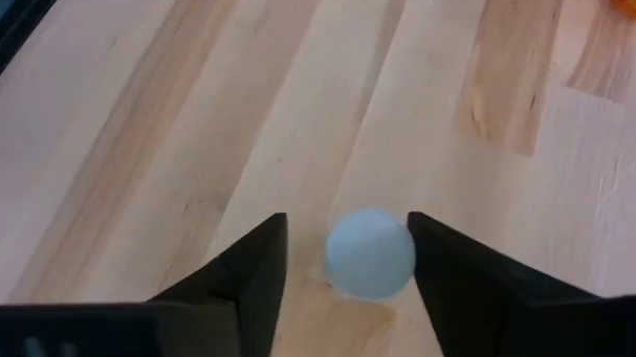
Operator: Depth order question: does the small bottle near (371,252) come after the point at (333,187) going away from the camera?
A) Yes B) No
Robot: B) No
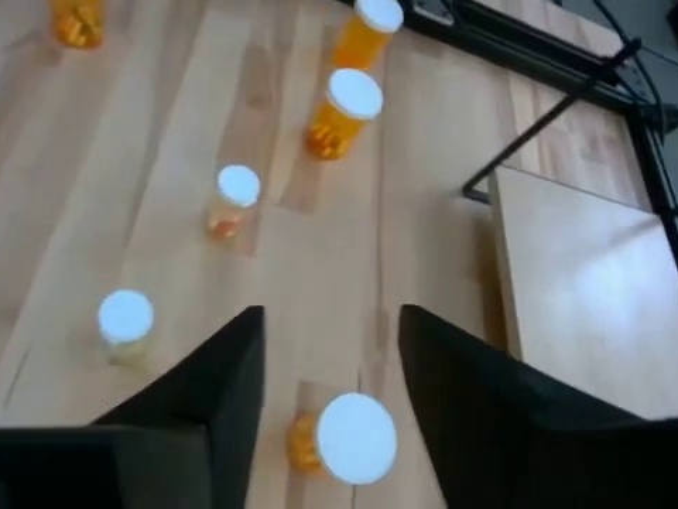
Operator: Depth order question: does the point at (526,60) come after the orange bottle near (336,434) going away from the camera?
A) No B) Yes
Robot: B) Yes
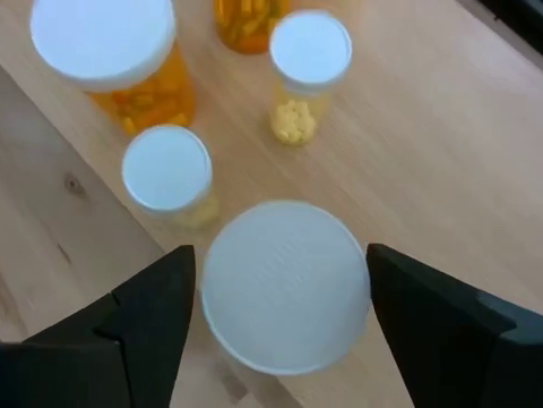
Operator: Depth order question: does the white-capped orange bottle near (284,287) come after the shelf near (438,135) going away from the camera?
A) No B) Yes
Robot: A) No
